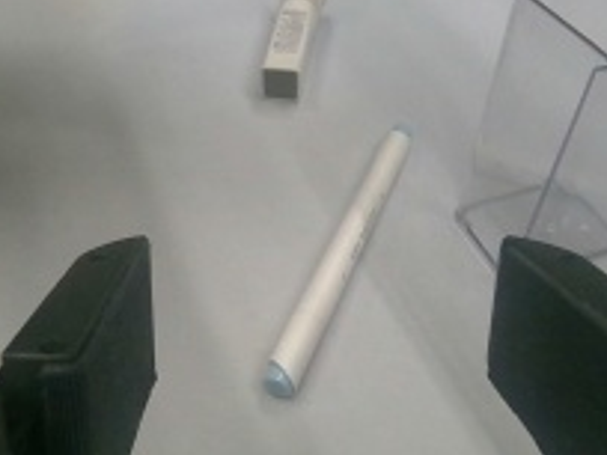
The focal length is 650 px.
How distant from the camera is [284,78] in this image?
1.058 ft

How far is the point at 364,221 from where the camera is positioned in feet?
0.859

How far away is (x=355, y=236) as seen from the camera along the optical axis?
25.5 centimetres

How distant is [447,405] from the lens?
0.219 meters

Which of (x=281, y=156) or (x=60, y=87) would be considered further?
(x=60, y=87)

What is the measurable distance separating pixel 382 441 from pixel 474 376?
0.139 ft

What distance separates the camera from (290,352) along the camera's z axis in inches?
8.53

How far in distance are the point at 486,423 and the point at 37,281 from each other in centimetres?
17.3

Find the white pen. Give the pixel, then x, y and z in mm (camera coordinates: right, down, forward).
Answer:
(337, 269), at (12, 16, 244)

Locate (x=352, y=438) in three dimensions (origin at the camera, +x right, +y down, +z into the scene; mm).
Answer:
(16, 68, 209)

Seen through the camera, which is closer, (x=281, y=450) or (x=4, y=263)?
(x=281, y=450)

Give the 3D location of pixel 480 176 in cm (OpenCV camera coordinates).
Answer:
(6.8, -1.9, 25.7)

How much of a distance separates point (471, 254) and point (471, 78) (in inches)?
4.94

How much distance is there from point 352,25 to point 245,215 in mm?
168

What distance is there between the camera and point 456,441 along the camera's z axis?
0.692 feet

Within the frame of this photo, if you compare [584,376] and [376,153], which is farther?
[376,153]

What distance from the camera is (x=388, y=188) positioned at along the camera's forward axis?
0.282 meters

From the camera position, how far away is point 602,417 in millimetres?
74
